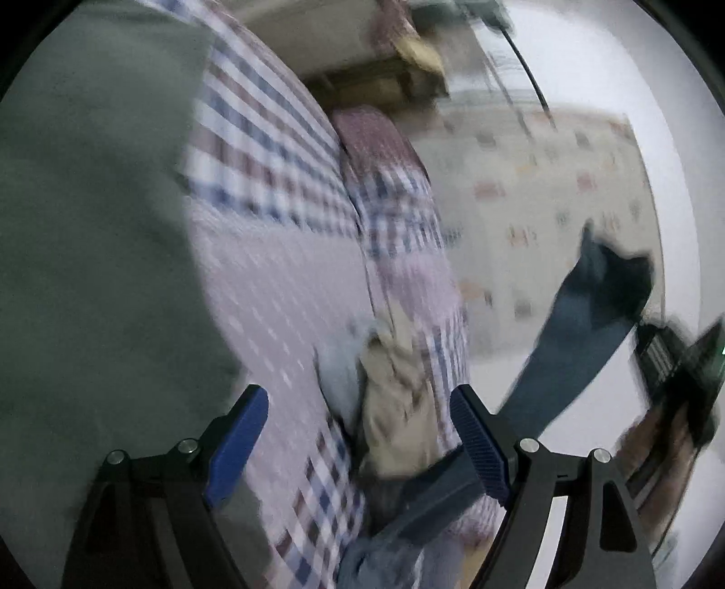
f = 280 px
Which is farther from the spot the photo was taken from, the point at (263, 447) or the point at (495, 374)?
The point at (495, 374).
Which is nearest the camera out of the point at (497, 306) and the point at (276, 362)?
The point at (276, 362).
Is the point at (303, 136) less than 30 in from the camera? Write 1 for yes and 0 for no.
1
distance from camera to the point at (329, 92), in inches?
About 32.5 in.
